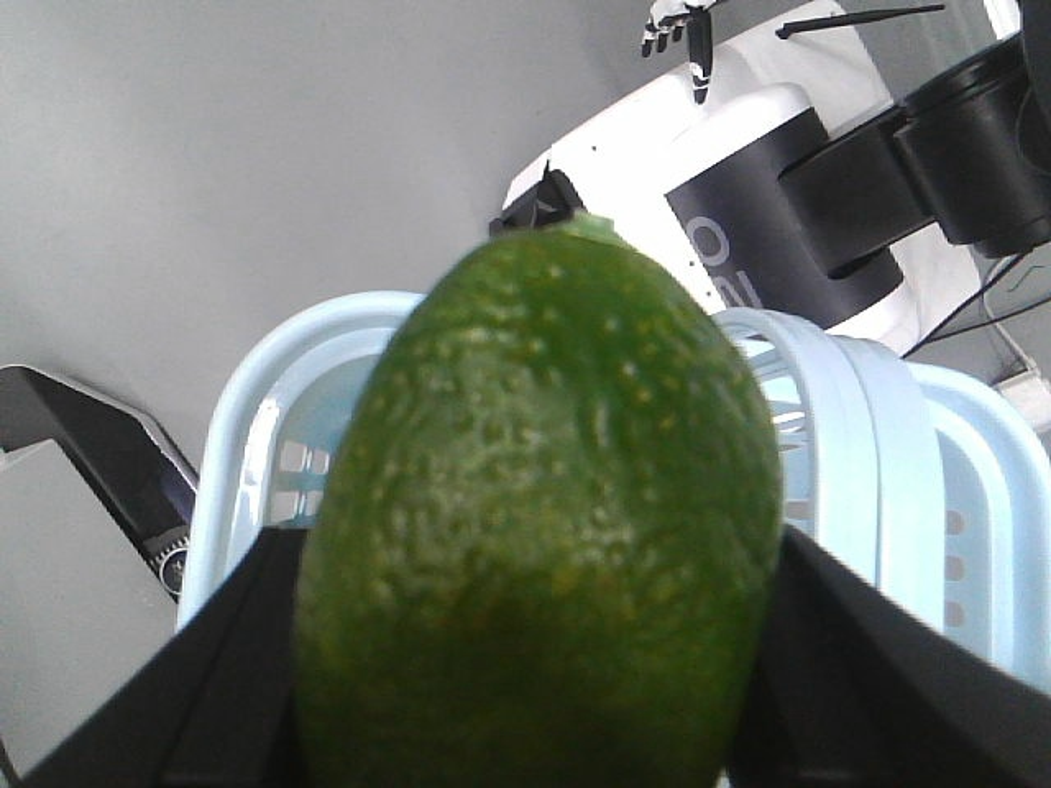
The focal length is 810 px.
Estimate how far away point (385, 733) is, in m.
0.082
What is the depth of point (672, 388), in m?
0.090
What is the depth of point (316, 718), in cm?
8.5
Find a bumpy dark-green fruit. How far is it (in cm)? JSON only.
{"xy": [542, 509], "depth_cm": 8.0}
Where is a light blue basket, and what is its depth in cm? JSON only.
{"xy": [248, 470], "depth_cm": 25.7}
